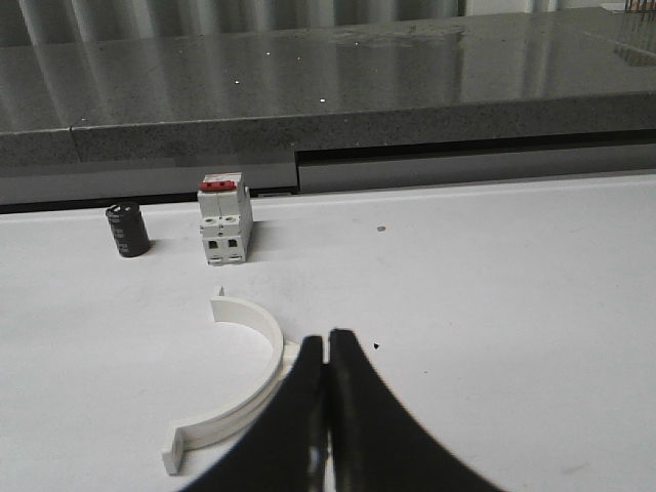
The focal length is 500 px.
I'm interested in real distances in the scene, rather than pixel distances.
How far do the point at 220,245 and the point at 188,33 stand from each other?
0.76m

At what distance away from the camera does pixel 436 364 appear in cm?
34.6

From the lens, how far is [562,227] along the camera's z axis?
0.49m

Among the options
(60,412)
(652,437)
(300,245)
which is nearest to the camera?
(652,437)

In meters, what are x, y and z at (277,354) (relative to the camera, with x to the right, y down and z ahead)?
(-0.032, 0.080, 0.337)

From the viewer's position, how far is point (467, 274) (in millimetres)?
433

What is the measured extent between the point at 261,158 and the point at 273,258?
0.15m

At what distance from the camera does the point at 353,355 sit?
100mm

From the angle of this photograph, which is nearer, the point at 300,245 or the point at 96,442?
the point at 96,442

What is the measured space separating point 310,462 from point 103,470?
27.8 cm

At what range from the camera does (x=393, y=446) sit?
70 mm

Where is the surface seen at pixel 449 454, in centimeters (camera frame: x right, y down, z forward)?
(1.7, 2.9, 6.8)

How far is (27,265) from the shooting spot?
49.1 centimetres

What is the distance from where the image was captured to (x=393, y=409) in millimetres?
81

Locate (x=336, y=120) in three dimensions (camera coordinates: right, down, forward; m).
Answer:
(0.012, -0.118, 0.523)

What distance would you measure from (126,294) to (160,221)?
131 mm

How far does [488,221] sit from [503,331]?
0.16 meters

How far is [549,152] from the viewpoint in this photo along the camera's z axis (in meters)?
0.58

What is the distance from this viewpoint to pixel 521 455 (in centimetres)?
28.3

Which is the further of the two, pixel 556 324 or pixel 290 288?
pixel 290 288

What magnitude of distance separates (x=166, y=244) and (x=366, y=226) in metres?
0.20

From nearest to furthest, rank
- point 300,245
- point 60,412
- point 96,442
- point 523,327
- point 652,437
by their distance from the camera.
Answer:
point 652,437, point 96,442, point 60,412, point 523,327, point 300,245

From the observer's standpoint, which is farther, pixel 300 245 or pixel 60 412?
pixel 300 245
